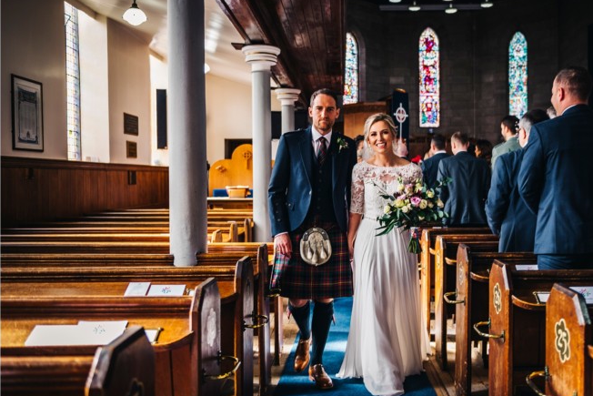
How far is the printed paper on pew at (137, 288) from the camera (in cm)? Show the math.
Endpoints: (125, 290), (149, 290)
Real size ≈ 11.6 cm
Size in the image = 149 - 125 = 24 px
Focal length ≈ 530 px
Distance = focal length · real size / size in the image = 530 · 11.6 / 24 = 256.2 cm
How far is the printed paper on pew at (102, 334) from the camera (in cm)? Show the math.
Endpoints: (77, 325), (127, 325)
Real size ≈ 19.3 cm
Size in the image = 127 - 77 = 50 px
Distance = focal length · real size / size in the image = 530 · 19.3 / 50 = 204.6 cm
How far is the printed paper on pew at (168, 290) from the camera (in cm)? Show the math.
Endpoints: (148, 290), (185, 290)
Real size ≈ 18.0 cm
Size in the image = 185 - 148 = 37 px
Distance = focal length · real size / size in the image = 530 · 18.0 / 37 = 257.8 cm
